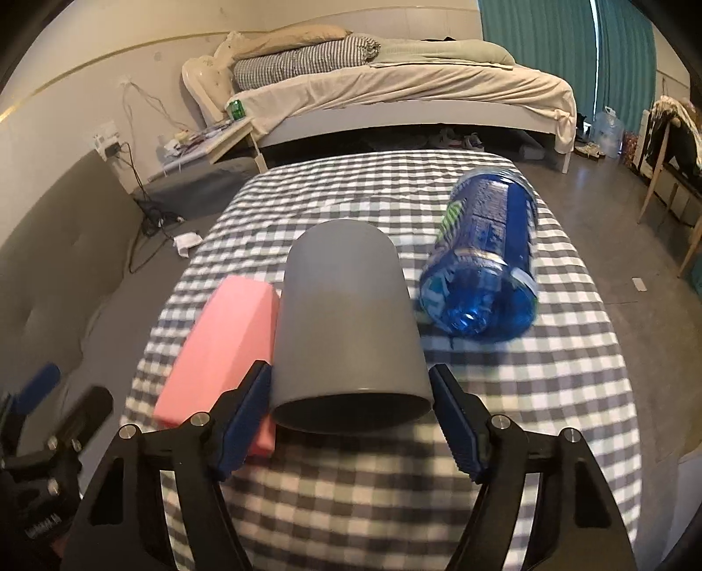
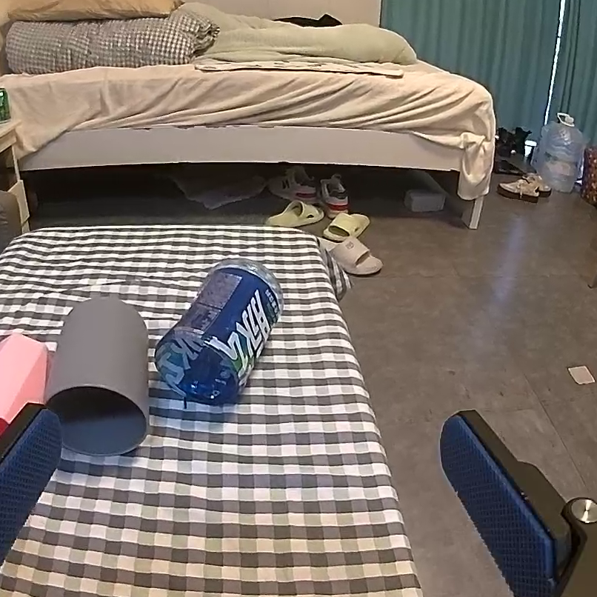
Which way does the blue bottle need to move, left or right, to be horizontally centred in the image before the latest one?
left
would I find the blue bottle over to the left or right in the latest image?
left
